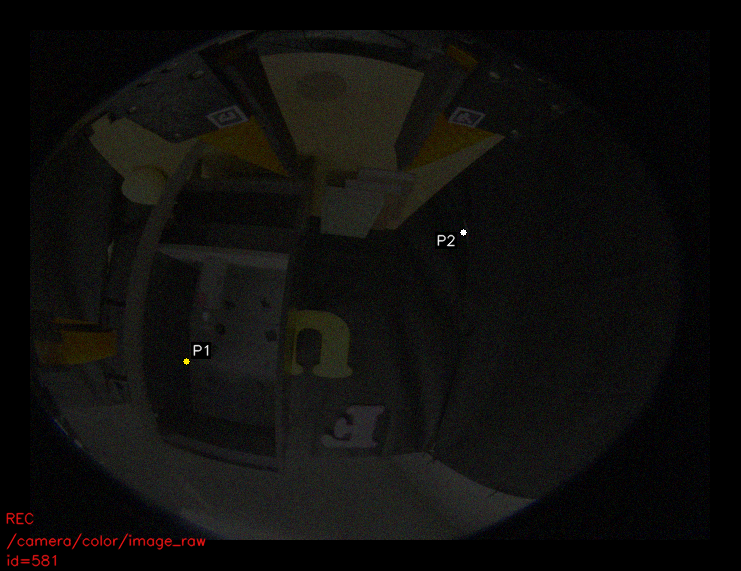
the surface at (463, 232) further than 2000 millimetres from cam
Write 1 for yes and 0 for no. 0
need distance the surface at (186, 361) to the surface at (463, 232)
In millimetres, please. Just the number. 1390
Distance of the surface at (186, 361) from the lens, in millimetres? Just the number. 561
